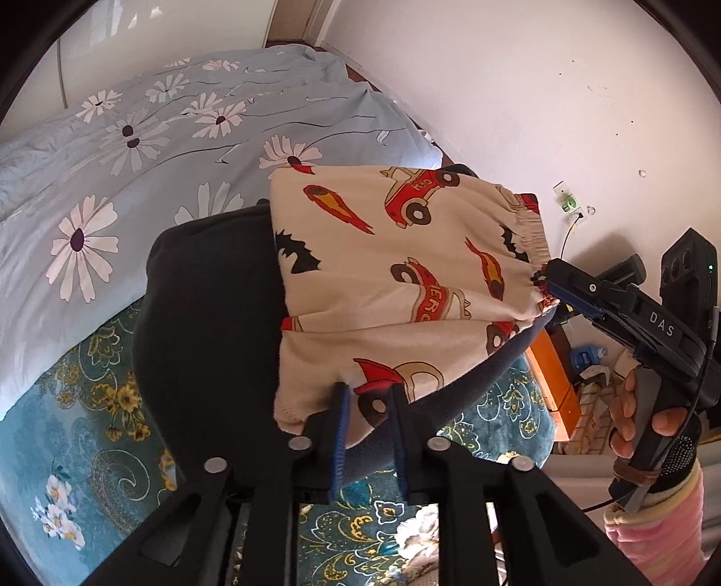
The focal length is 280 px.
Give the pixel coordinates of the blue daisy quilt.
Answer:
(135, 135)

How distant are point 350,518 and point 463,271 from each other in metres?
0.383

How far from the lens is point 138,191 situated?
306mm

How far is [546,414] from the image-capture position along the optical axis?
558mm

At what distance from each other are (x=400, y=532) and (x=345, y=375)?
407mm

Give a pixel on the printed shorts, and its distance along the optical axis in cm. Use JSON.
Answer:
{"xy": [383, 270], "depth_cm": 16.6}

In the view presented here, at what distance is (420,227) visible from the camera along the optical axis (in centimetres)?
20.0

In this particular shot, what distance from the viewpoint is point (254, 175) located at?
38.8 cm

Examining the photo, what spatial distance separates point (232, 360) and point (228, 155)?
1.383 feet

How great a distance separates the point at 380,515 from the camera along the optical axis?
0.354m

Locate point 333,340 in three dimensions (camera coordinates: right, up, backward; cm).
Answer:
(-1.5, -1.4, -14.0)

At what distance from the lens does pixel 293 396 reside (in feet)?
0.410

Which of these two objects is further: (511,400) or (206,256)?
(511,400)

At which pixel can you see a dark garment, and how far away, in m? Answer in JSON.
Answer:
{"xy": [207, 315], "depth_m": 0.148}

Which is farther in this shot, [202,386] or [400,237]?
[400,237]

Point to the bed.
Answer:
[68, 450]

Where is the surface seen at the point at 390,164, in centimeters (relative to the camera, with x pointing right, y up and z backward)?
(5.7, 30.1, -50.6)

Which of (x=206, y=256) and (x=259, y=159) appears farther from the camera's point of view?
(x=259, y=159)

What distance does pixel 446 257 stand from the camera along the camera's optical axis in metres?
0.198

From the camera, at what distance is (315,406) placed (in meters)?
0.123

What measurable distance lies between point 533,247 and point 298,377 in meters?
0.254
